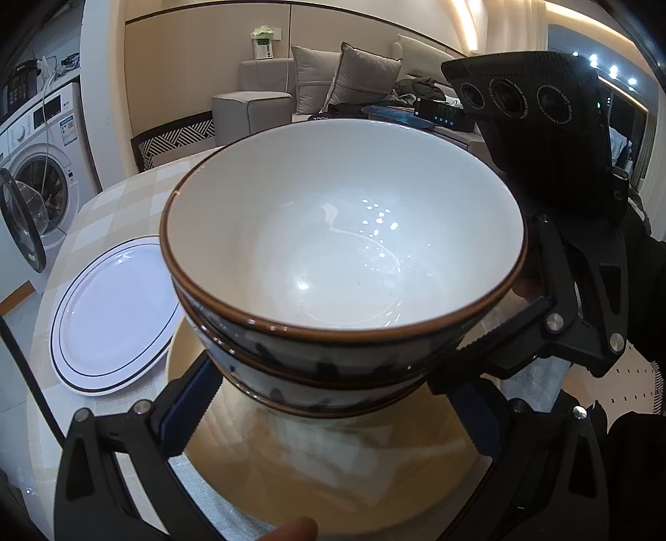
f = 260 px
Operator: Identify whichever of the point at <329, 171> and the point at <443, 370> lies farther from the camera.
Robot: The point at <329, 171>
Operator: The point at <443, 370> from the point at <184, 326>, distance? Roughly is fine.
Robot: 15 cm
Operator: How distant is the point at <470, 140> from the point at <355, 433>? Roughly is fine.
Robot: 73 cm
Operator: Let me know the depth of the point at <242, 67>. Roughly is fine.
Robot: 105 cm
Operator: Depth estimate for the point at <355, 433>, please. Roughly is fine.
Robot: 13 cm
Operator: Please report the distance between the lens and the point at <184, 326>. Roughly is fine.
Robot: 15 cm
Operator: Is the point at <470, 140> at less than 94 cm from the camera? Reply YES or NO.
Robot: YES
